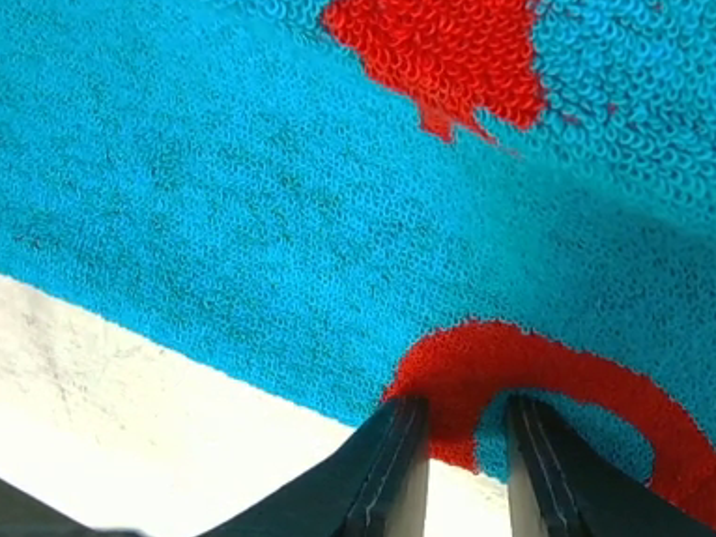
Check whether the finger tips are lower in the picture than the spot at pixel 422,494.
No.
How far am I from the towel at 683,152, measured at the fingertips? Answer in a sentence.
Measured at the fingertips, my distance to the towel at 683,152 is 71 millimetres.
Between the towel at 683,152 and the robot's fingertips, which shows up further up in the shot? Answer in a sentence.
In the shot, the towel at 683,152 appears further up.
